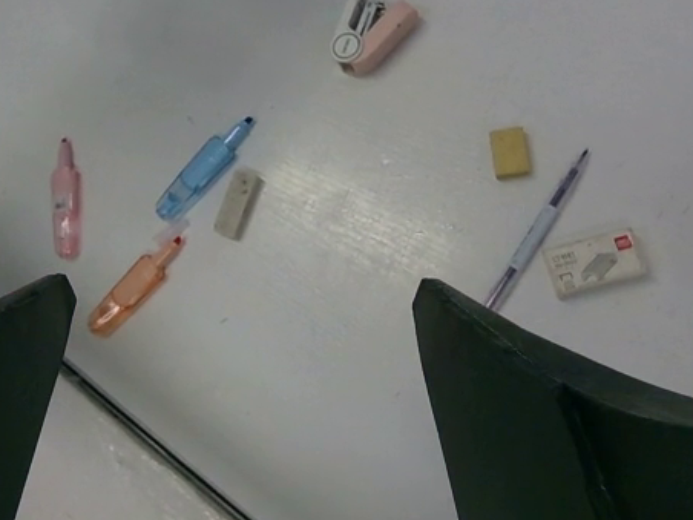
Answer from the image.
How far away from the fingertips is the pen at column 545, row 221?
317 mm
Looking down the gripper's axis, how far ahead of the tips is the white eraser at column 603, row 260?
138 mm
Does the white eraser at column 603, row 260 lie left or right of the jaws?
right
